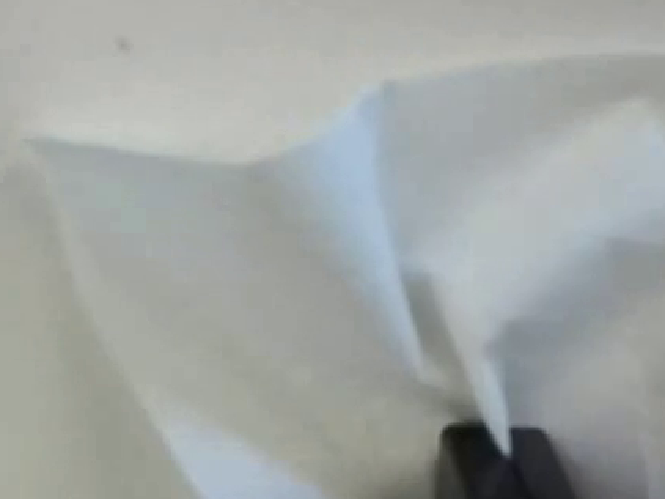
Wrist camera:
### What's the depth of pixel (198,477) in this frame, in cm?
Somewhere near 17.3 cm.

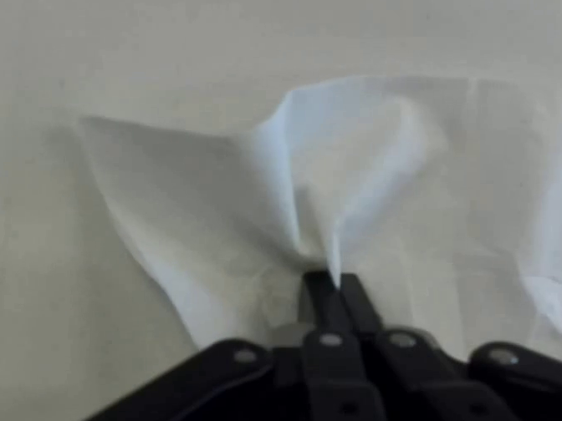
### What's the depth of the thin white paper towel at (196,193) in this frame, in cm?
Somewhere near 15.7 cm.

